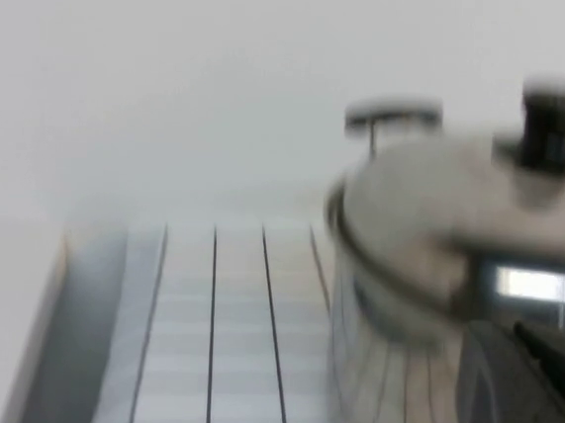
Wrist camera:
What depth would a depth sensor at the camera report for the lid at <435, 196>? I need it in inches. 12.0 inches.
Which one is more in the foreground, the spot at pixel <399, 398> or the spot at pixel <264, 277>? The spot at pixel <399, 398>.
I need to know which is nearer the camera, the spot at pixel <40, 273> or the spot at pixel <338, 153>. The spot at pixel <40, 273>.
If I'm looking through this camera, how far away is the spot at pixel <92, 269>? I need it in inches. 24.6 inches.
